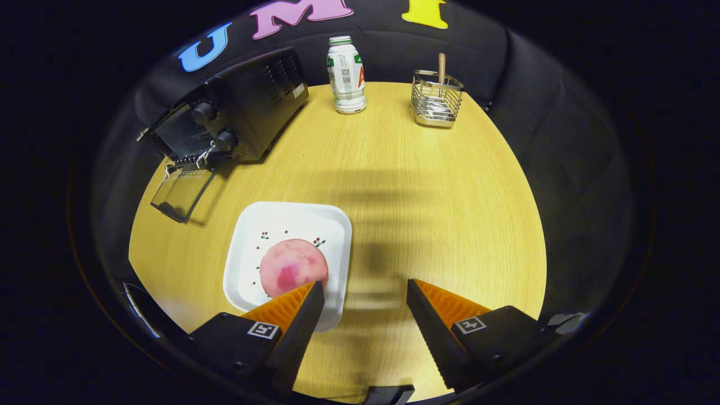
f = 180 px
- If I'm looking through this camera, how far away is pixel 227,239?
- 21.3 cm
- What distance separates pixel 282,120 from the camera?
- 28.7 cm
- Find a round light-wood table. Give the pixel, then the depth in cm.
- 439,224, 20.0 cm
